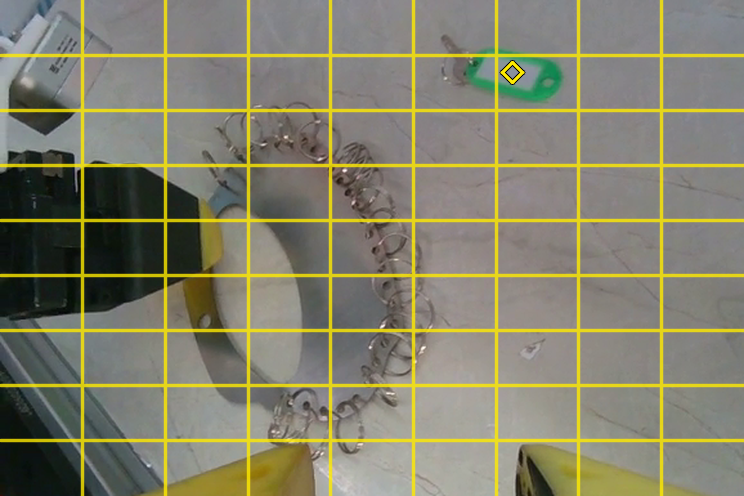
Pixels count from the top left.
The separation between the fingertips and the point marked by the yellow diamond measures 21 cm.
